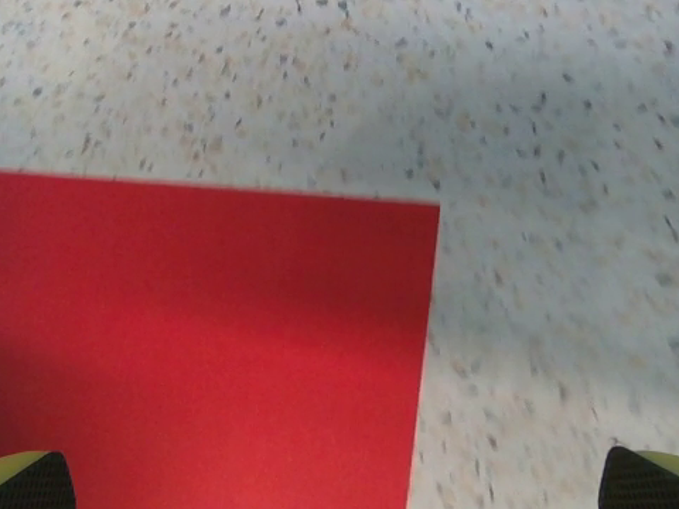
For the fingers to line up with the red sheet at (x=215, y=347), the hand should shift 1.4 inches left.
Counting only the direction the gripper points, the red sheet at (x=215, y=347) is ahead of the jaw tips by 2.9 inches.
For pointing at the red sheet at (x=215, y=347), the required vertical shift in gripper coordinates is down.
